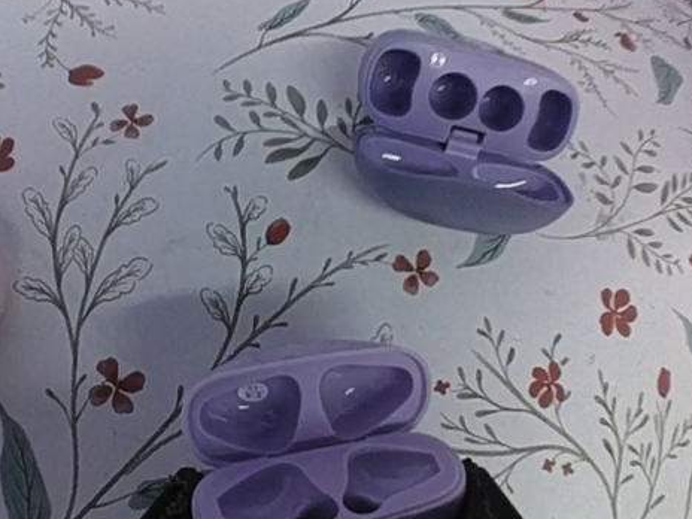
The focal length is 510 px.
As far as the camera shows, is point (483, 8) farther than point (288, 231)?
Yes

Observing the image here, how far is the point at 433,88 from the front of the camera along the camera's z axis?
12.9cm

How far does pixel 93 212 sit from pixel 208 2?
8.5cm

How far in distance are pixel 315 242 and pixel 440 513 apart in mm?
78

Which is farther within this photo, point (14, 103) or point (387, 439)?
point (14, 103)

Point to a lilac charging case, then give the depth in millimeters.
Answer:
(327, 483), 78 millimeters

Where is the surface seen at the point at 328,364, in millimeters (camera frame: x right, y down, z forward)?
(-3, 19, 88)

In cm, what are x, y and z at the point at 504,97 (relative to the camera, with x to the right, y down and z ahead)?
(4.4, -4.4, 13.0)

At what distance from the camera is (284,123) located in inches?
5.72

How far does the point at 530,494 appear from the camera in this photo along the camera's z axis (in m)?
0.122

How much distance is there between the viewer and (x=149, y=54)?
0.146 metres

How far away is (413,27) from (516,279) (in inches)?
3.76

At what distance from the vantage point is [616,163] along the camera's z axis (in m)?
0.164

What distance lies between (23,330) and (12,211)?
35 millimetres

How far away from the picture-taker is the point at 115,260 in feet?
0.405

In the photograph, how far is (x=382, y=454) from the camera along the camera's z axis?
8.5 centimetres

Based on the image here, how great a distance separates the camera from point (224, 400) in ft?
0.279
